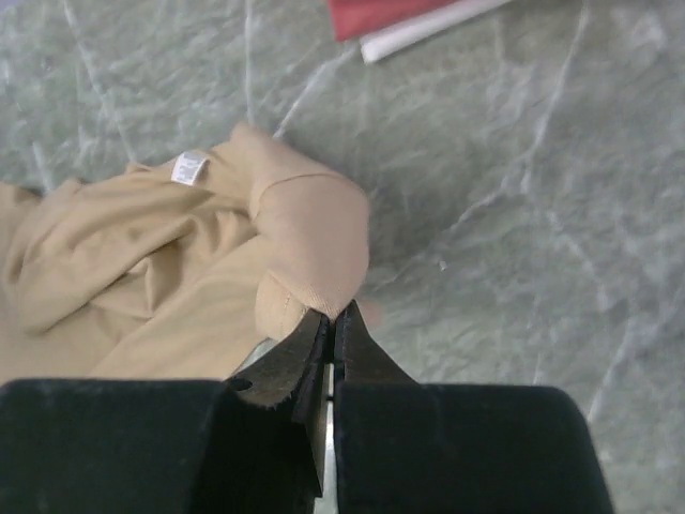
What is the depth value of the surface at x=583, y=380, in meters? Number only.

0.312

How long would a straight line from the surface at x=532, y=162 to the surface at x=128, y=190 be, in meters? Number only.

0.357

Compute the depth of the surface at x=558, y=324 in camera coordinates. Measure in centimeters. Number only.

31.8

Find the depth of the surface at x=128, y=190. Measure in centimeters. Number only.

39.3

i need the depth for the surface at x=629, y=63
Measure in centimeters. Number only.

31.6

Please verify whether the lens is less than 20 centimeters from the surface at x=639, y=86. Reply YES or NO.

NO

